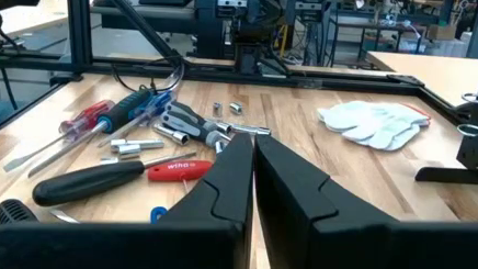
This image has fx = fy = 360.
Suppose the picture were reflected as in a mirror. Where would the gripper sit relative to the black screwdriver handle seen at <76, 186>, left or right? left
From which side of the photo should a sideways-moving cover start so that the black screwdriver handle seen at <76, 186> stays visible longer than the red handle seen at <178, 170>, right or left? right
